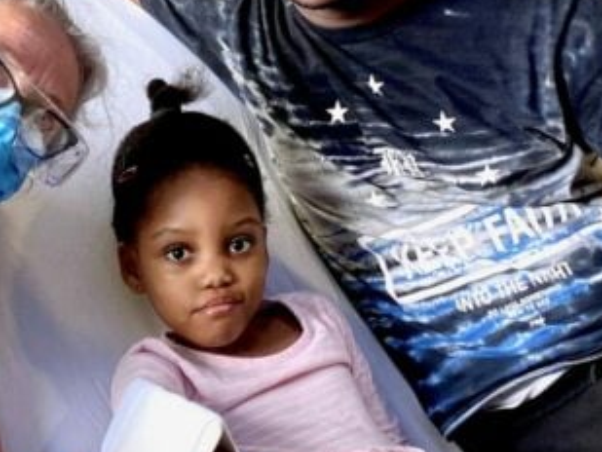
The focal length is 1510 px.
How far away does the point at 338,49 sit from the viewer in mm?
1796

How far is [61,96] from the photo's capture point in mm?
1438

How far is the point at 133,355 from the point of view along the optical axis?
5.42 feet

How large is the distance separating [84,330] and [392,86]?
46 cm

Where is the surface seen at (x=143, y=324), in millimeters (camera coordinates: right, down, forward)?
(-187, 117, 1790)

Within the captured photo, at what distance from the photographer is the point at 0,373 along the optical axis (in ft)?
5.55

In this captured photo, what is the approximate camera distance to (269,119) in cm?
186

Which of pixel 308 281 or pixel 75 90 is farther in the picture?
pixel 308 281

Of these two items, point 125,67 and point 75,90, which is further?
point 125,67

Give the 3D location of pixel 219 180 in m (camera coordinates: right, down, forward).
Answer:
(-0.09, -0.05, 1.68)

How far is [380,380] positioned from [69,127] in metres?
0.56

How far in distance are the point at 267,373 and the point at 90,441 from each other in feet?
0.69

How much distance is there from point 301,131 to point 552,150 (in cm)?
30

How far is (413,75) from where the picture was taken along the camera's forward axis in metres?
1.78

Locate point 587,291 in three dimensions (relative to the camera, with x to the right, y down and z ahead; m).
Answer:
(0.33, 0.08, 1.76)

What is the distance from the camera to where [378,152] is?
1.81m

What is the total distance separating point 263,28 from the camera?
1848 millimetres

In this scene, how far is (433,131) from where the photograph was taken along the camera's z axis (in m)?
1.78

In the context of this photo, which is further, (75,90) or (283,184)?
(283,184)

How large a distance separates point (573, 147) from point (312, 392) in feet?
1.42

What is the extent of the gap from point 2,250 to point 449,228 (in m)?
0.53
